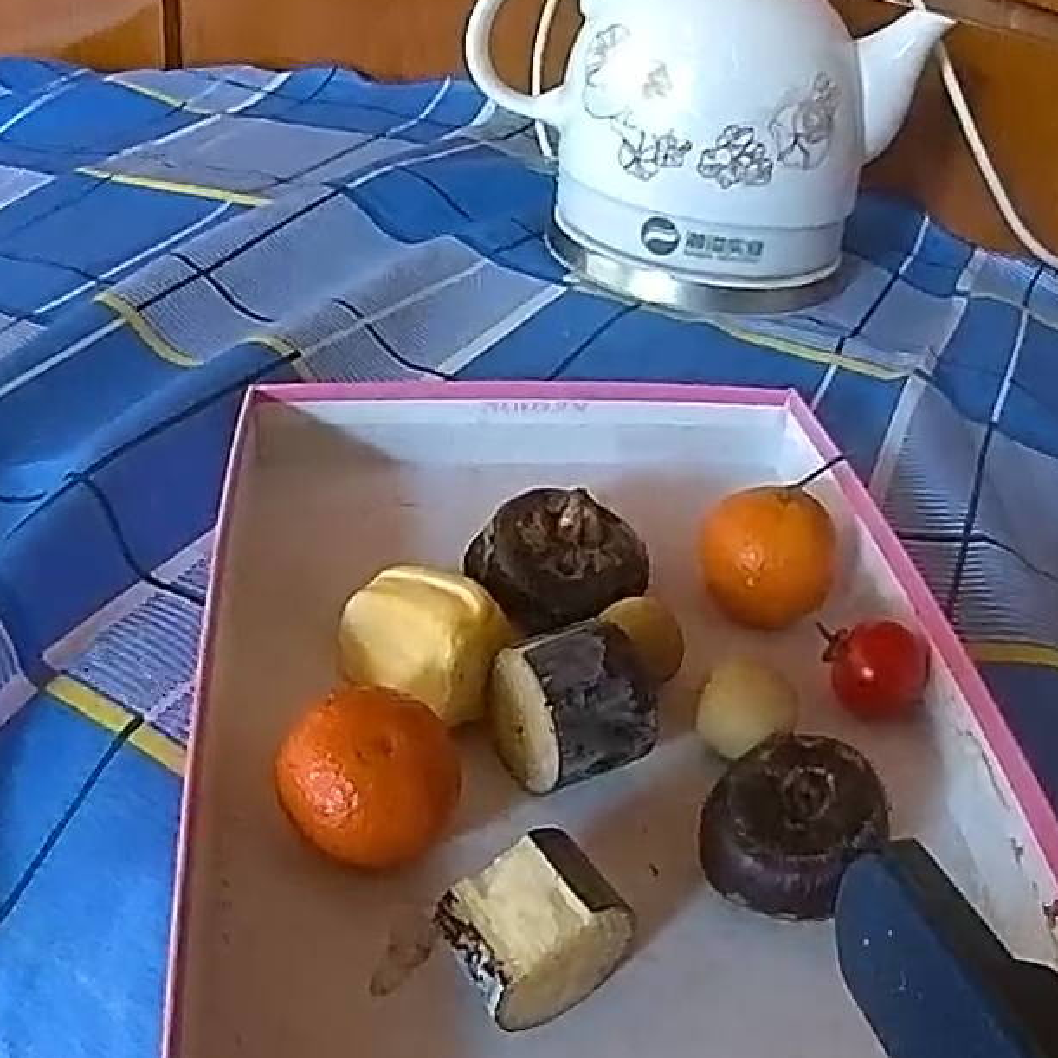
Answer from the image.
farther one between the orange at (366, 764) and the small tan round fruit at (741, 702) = the small tan round fruit
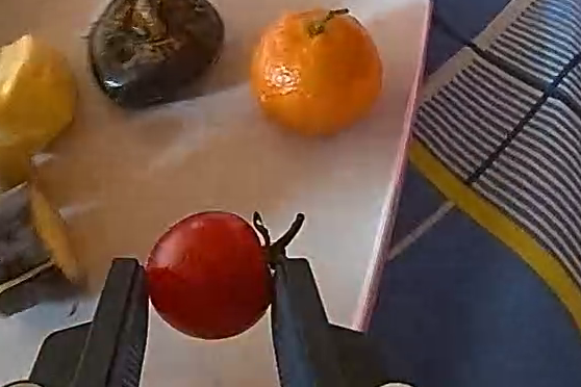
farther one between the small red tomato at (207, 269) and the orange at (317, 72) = the orange
